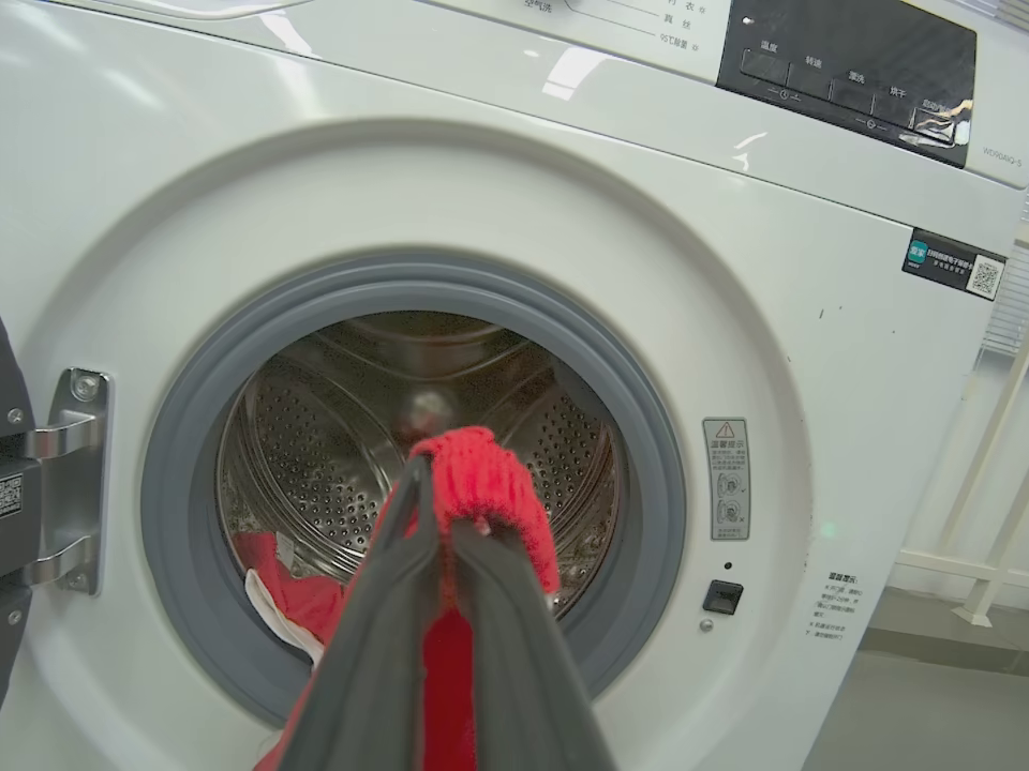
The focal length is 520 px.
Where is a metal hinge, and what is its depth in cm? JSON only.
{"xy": [68, 442], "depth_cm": 26.1}
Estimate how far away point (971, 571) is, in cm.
114.3
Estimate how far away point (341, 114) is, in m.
0.25
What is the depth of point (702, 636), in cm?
33.1
